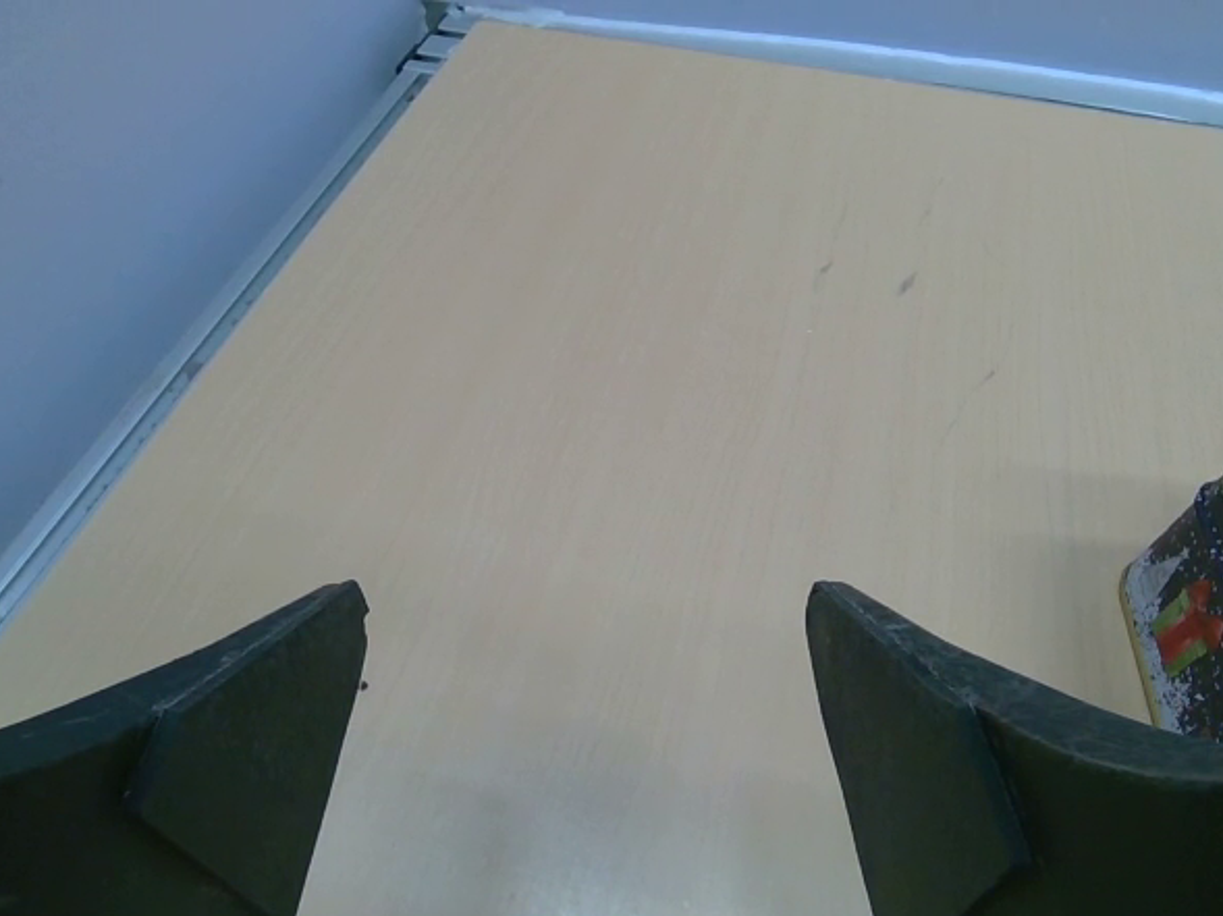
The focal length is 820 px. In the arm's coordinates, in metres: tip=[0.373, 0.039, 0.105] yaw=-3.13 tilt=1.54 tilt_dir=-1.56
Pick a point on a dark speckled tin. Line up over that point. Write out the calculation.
Dark speckled tin: pixel (1197, 601)
Spot straight below the gripper: (600, 771)
Error right in the picture ≈ 0.159 m
Error up in the picture ≈ 0.032 m
Picture right, in the arm's axes = (cos(yaw), sin(yaw)) = (cos(-3.13), sin(-3.13)) = (-1.000, -0.012)
Picture up, in the arm's axes = (-sin(yaw), cos(yaw)) = (0.012, -1.000)
Move = error right × picture right + error up × picture up = 0.159 × (-1.000, -0.012) + 0.032 × (0.012, -1.000) = (-0.159, -0.034) m
New position = tip + move = (0.373, 0.039) + (-0.159, -0.034) = (0.214, 0.005) m
Distance to move = √((-0.159)² + (-0.034)²) = 0.163 m
Lined up to begin with (within 0.02 m)? 0.163 ≥ 0.02, so no
